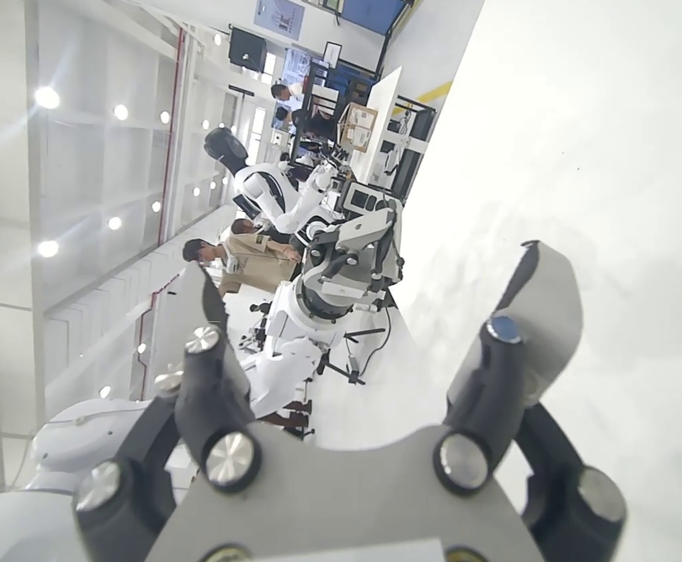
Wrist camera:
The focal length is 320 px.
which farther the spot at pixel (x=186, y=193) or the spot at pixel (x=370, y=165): spot at pixel (x=186, y=193)
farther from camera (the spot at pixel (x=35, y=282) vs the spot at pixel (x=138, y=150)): spot at pixel (x=138, y=150)
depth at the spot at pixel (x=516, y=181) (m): 0.30
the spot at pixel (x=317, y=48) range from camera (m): 4.08
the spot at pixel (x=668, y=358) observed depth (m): 0.16
